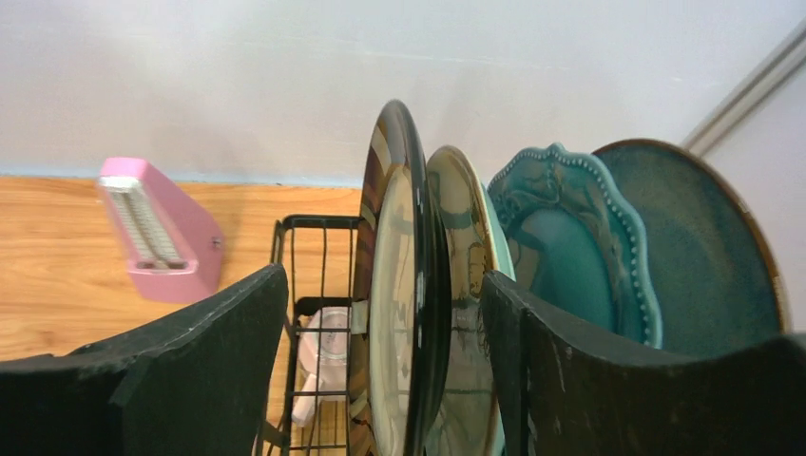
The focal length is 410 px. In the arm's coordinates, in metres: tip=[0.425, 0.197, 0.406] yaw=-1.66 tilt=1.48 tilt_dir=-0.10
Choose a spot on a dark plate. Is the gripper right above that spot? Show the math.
Dark plate: pixel (712, 265)
Spot straight below the gripper: (359, 430)
Error right in the image ≈ 0.150 m
Error up in the image ≈ 0.019 m
Image right, in the arm's axes = (cos(yaw), sin(yaw)) = (cos(-1.66), sin(-1.66)) = (-0.089, -0.996)
Image up, in the arm's axes = (-sin(yaw), cos(yaw)) = (0.996, -0.089)
Move = error right × image right + error up × image up = 0.150 × (-0.089, -0.996) + 0.019 × (0.996, -0.089) = (0.006, -0.151) m
Goal = tip + move = (0.425, 0.197) + (0.006, -0.151) = (0.431, 0.046) m
Length of the move = √(0.006² + (-0.151)²) = 0.151 m
Lined up (within 0.02 m)? 0.151 ≥ 0.02, so no
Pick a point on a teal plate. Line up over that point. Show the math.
Teal plate: pixel (572, 225)
Spot straight below the gripper: (359, 430)
Error right in the image ≈ 0.107 m
Error up in the image ≈ 0.058 m
Image right, in the arm's axes = (cos(yaw), sin(yaw)) = (cos(-1.66), sin(-1.66)) = (-0.089, -0.996)
Image up, in the arm's axes = (-sin(yaw), cos(yaw)) = (0.996, -0.089)
Move = error right × image right + error up × image up = 0.107 × (-0.089, -0.996) + 0.058 × (0.996, -0.089) = (0.048, -0.112) m
Goal = tip + move = (0.425, 0.197) + (0.048, -0.112) = (0.473, 0.085) m
Length of the move = √(0.048² + (-0.112)²) = 0.122 m
Lined up before moving (within 0.02 m)? 0.122 ≥ 0.02, so no
